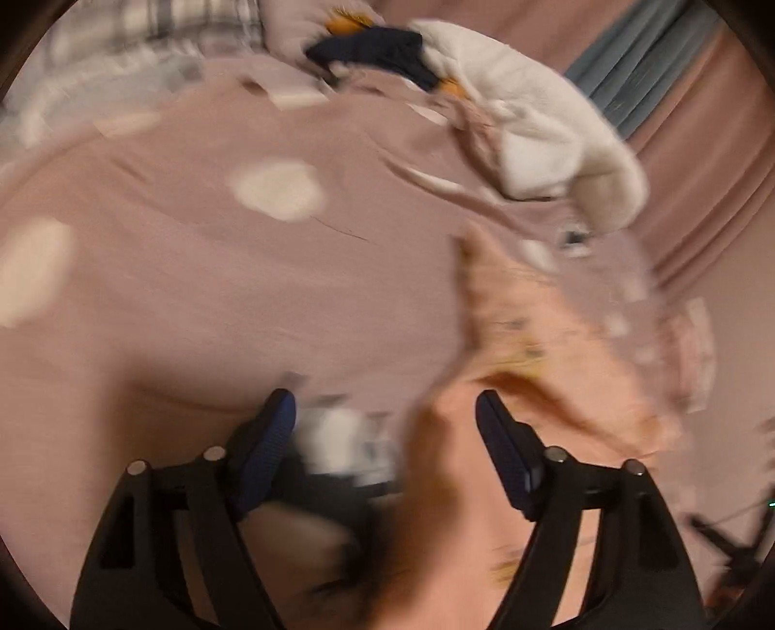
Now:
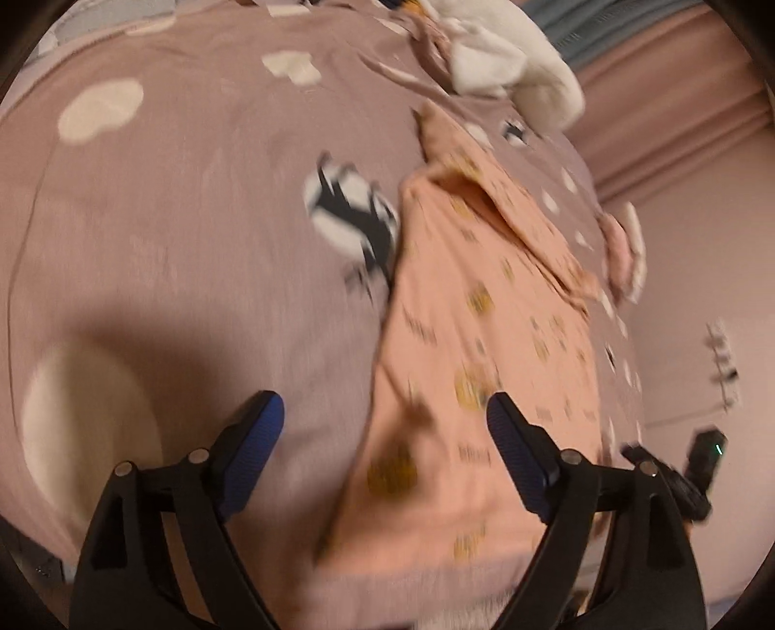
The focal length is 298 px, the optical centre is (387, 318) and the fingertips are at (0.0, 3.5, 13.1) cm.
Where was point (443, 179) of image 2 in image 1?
[490, 376]
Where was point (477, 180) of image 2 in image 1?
[537, 374]
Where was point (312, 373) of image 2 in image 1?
out of view
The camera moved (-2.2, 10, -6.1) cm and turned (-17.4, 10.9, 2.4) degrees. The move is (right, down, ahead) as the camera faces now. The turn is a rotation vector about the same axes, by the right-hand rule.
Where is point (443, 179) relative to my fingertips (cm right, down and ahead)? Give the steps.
Same point in image 1: (490, 376)
Lens distortion: too large to triangulate
Depth by eye ≈ 23.3 cm
Right of the camera ≈ 4.8 cm
Down from the camera ≈ -11.9 cm
Offset = (right, down, depth) - fingertips = (4.8, -11.9, 23.3) - (0.0, 3.5, 13.1) = (4.8, -15.4, 10.2) cm
Would closing now pinch that exact spot? no
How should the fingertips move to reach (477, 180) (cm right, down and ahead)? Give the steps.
Same point in image 1: (537, 374)
Lens distortion: too large to triangulate
Depth by eye ≈ 22.9 cm
Right of the camera ≈ 7.8 cm
Down from the camera ≈ -12.0 cm
Offset = (right, down, depth) - fingertips = (7.8, -12.0, 22.9) - (0.0, 3.5, 13.1) = (7.8, -15.5, 9.8) cm
Would closing now pinch that exact spot? no
